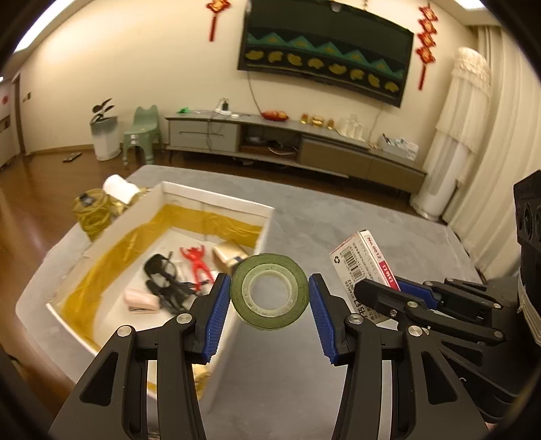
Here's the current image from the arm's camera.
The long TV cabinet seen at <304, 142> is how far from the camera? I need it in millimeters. 1451 mm.
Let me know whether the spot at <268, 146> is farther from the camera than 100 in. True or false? False
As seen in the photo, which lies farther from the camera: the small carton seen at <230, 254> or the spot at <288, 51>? Probably the spot at <288, 51>.
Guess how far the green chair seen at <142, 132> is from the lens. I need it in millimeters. About 1491 mm from the camera.
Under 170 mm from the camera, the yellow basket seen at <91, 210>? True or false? False
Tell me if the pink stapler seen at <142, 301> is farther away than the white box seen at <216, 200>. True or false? False
